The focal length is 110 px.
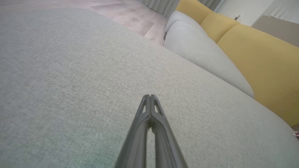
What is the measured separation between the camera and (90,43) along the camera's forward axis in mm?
217

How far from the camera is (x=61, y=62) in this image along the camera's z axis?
160 millimetres

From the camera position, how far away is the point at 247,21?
1547mm

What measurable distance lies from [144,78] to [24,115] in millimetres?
161

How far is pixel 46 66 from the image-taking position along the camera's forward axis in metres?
0.15

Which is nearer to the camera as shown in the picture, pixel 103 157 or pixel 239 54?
pixel 103 157

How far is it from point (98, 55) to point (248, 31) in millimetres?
1448

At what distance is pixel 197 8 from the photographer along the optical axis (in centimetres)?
225.0

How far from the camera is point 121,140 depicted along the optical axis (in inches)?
5.10

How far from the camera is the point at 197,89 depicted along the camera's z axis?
0.877 ft

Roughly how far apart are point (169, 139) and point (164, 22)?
297.5 cm

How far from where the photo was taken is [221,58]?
0.74 meters

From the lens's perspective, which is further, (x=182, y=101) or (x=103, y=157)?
(x=182, y=101)

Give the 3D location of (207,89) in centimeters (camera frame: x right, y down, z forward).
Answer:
(14.5, 0.1, 28.6)

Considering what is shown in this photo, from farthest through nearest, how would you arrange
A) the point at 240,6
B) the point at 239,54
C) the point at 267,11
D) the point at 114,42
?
the point at 240,6, the point at 267,11, the point at 239,54, the point at 114,42

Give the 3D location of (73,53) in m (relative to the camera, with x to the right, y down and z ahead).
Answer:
(-0.122, -0.058, 0.181)

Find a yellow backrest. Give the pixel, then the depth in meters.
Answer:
(257, 51), 0.852 meters

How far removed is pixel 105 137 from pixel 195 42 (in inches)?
32.06
